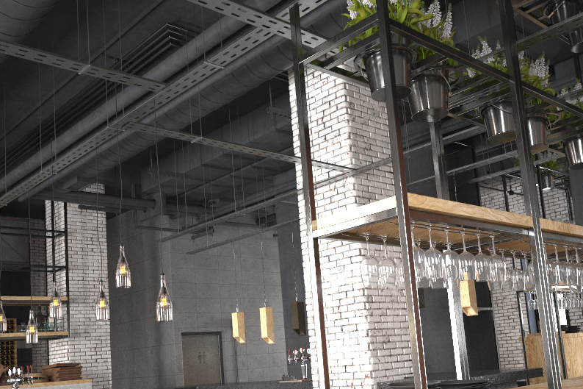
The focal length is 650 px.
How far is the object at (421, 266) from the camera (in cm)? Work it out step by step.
Edge pixels: (417, 239), (424, 288)
Physical span ≈ 27.1 cm
Span in the image = √((424 - 417)² + (288 - 239)²) = 49 px
Distance from the camera = focal length × physical span / span in the image = 650 × 27.1 / 49 = 359.5 cm
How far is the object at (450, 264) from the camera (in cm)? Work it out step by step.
Edge pixels: (448, 241), (450, 282)
Physical span ≈ 23.8 cm
Span in the image = √((450 - 448)² + (282 - 241)²) = 41 px
Distance from the camera = focal length × physical span / span in the image = 650 × 23.8 / 41 = 377.3 cm
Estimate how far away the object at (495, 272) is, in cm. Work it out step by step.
Edge pixels: (495, 250), (495, 290)
Physical span ≈ 25.2 cm
Span in the image = 290 - 250 = 40 px
Distance from the camera = focal length × physical span / span in the image = 650 × 25.2 / 40 = 409.5 cm
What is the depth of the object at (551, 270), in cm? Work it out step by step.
Edge pixels: (547, 257), (551, 290)
Physical span ≈ 23.3 cm
Span in the image = √((551 - 547)² + (290 - 257)²) = 33 px
Distance from the camera = focal length × physical span / span in the image = 650 × 23.3 / 33 = 458.9 cm
